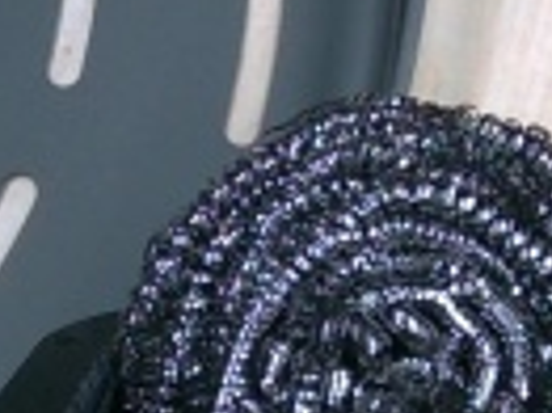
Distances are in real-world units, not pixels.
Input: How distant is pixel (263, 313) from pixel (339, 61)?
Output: approximately 12.5 centimetres
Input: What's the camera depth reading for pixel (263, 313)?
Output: approximately 8.5 centimetres
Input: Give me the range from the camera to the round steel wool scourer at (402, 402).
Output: approximately 8.2 centimetres
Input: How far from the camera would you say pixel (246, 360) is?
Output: approximately 8.5 centimetres
